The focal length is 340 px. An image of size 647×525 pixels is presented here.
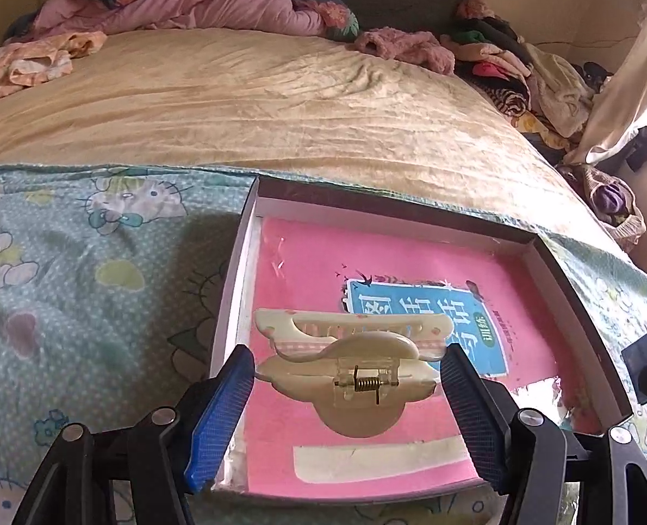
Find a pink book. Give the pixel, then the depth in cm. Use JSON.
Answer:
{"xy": [346, 270], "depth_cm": 25.9}

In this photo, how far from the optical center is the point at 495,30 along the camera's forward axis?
48.58 inches

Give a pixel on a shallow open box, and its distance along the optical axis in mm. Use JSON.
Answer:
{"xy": [373, 216], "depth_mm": 292}

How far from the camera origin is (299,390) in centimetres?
10.1

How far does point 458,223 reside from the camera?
30.3 centimetres

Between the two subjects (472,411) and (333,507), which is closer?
(472,411)

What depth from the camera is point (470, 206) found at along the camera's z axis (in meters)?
0.394

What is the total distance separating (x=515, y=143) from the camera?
2.344ft

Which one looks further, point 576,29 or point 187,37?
point 576,29

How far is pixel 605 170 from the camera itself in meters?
1.260

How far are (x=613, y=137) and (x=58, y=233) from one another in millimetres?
1926

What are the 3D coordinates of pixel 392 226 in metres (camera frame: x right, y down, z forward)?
(0.062, -0.033, 0.298)

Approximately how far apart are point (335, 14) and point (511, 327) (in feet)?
4.347

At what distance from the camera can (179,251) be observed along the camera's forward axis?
0.755ft

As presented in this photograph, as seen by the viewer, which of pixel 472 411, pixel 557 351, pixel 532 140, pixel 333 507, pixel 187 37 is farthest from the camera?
pixel 532 140

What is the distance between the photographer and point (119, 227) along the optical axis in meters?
0.230

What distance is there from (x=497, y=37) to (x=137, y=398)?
1.858 meters

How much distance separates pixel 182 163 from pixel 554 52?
7.782 ft

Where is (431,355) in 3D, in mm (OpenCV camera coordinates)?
(36, 31, 104)
